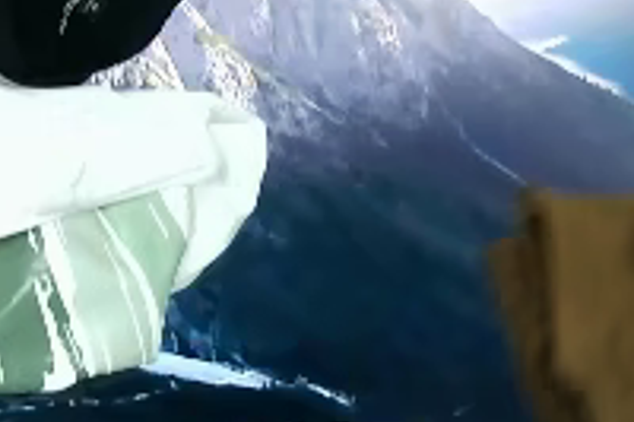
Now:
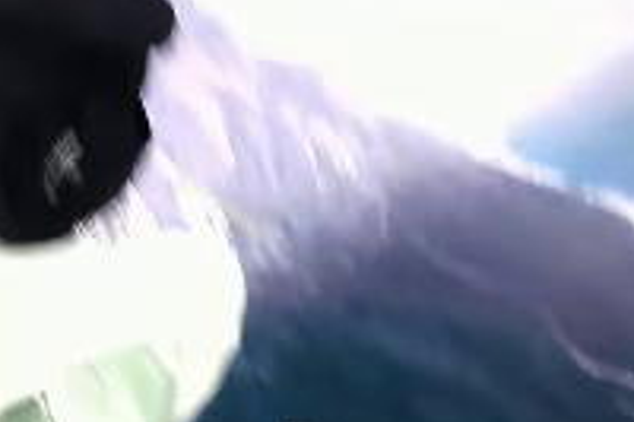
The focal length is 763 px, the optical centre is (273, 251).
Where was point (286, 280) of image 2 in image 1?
[314, 158]
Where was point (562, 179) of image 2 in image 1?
[617, 84]
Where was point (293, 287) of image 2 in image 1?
[320, 166]
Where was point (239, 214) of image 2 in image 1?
[270, 78]
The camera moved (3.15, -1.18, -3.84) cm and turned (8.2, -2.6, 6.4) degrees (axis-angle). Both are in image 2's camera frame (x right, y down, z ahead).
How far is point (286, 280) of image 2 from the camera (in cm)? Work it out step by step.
Same point in image 1: (314, 158)
Lens distortion: small
With the camera's turn undone = (314, 158) rotated by (-8.2, 2.6, -6.4) degrees = (344, 261)
Parallax in x = 344 - 286 = 58 px
Pixels from centre = 344 - 273 = 71 px
Depth = (focal length * move right - pixels from centre * move ahead) / parallax = (763 * 3.15 - 71 * (-3.84)) / 58 = (2403.45 - (-272.64)) / 58 = 2676.09 / 58 = 46.1 cm
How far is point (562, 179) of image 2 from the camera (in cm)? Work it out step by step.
Same point in image 1: (617, 84)
Lens distortion: small
With the camera's turn undone = (617, 84) rotated by (-8.2, 2.6, -6.4) degrees = (636, 154)
Parallax in x = 636 - 562 = 74 px
Pixels from centre = 636 - 273 = 363 px
Depth = (focal length * move right - pixels from centre * move ahead) / parallax = (763 * 3.15 - 363 * (-3.84)) / 74 = (2403.45 - (-1393.92)) / 74 = 3797.37 / 74 = 51.3 cm
